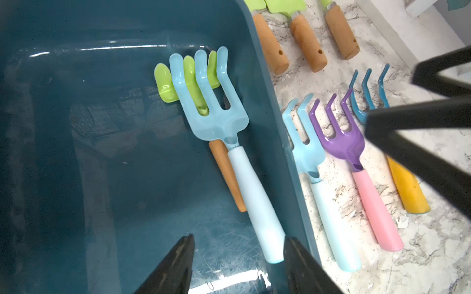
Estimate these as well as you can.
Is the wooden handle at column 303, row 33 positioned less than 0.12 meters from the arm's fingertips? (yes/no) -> No
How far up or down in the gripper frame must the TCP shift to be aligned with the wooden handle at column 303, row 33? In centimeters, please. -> 12 up
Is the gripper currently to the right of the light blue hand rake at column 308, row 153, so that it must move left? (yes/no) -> No
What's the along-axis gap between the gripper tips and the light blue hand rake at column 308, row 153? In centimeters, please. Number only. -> 13
